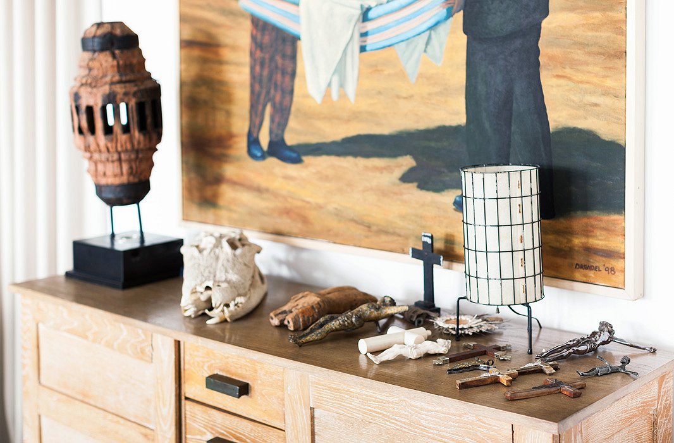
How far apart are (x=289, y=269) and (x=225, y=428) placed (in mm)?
611

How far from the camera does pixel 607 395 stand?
1337mm

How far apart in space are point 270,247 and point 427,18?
0.82 m

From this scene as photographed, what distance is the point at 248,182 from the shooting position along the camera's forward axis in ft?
7.29

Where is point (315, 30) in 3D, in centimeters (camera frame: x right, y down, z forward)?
(-6, -49, 200)

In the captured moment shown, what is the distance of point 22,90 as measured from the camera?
259cm

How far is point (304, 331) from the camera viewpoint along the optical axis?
1678mm

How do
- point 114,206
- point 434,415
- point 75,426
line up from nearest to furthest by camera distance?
point 434,415, point 75,426, point 114,206

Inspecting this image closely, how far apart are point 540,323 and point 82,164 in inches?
66.8

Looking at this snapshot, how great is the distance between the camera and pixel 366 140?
1946mm

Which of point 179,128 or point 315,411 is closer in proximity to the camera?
point 315,411

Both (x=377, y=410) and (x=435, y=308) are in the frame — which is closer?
(x=377, y=410)

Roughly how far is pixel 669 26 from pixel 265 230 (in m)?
1.16

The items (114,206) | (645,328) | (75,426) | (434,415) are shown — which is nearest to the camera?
(434,415)

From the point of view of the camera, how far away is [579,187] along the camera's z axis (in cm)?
163

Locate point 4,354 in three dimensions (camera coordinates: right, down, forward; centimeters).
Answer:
(-113, 45, 265)

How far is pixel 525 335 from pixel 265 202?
84 centimetres

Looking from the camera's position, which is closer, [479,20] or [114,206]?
[479,20]

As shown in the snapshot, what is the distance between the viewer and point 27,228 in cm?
264

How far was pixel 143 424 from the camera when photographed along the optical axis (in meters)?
1.89

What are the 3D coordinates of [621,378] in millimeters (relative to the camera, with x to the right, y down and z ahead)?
(518, 285, 1420)

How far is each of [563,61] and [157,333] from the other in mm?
1079

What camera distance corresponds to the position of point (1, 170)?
2590 millimetres
